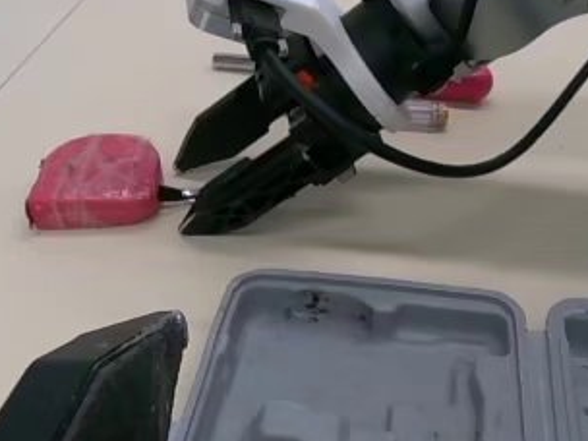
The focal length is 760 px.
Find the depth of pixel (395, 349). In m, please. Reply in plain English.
Pixel (395, 349) lies at roughly 0.302m from the camera.

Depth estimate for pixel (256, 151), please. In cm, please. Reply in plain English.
The distance between the lens and pixel (256, 151) is 39.4cm.

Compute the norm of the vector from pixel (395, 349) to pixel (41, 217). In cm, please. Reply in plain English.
Straight-line distance, pixel (395, 349) to pixel (41, 217): 17.5cm.

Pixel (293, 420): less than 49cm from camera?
yes

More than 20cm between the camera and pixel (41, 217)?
yes

